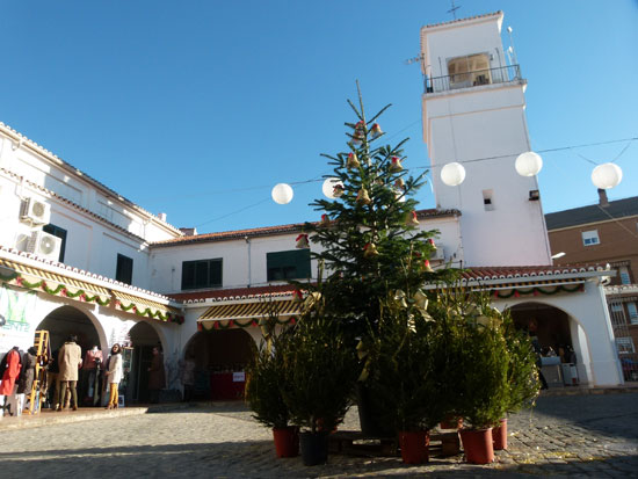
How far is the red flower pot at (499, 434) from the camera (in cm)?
568.0
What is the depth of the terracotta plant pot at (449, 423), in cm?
628.5
